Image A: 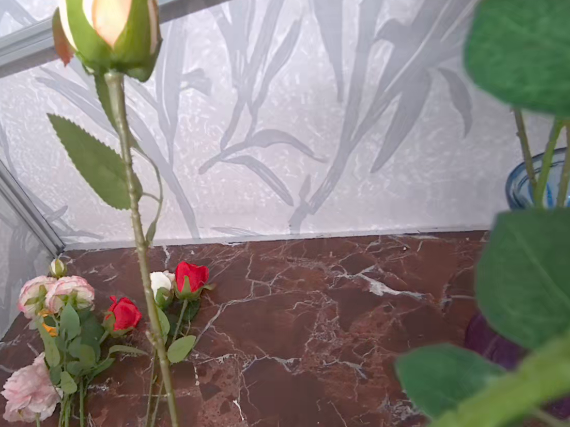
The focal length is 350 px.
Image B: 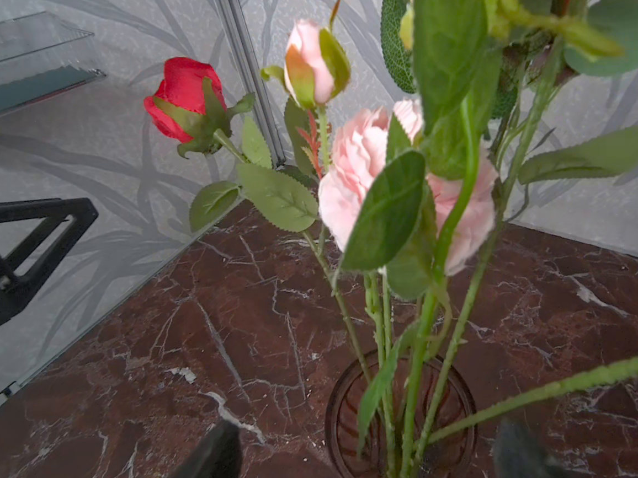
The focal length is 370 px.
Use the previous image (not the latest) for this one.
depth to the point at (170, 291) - 54.4 centimetres
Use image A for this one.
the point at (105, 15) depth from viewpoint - 12.3 centimetres
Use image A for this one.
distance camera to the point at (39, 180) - 66.7 centimetres
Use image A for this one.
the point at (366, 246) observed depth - 58.1 centimetres
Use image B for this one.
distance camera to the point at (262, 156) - 26.5 centimetres
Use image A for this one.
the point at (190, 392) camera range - 43.6 centimetres
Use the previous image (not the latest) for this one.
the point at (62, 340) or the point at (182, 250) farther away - the point at (182, 250)
